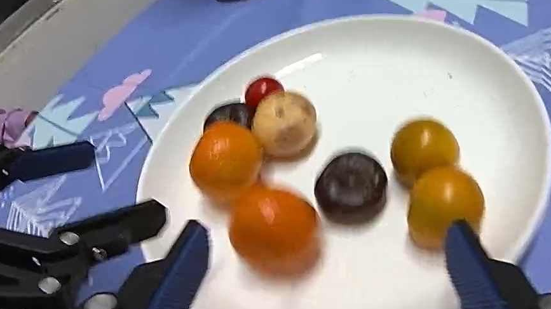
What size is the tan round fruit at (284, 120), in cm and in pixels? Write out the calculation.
True size: about 4.5 cm
Endpoints: (284, 91), (284, 158)
Apparent size = 158 - 91 = 67 px
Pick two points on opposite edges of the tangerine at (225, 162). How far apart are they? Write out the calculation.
True size: about 4.7 cm
Endpoints: (206, 195), (246, 129)
Apparent size = sqrt((246 - 206)^2 + (195 - 129)^2) = 77 px
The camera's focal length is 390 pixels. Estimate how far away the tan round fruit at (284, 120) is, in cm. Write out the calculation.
Depth = focal length * true size / apparent size = 390 * 4.5 / 67 = 26.2 cm
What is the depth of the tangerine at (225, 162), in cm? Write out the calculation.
Depth = focal length * true size / apparent size = 390 * 4.7 / 77 = 23.8 cm
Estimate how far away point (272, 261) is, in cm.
18.5
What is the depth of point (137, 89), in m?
0.415
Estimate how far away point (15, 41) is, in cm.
101.2
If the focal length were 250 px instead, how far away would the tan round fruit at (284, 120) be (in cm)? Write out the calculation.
Depth = focal length * true size / apparent size = 250 * 4.5 / 67 = 16.8 cm
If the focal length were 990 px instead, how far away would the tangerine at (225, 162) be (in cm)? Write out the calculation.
Depth = focal length * true size / apparent size = 990 * 4.7 / 77 = 60.4 cm
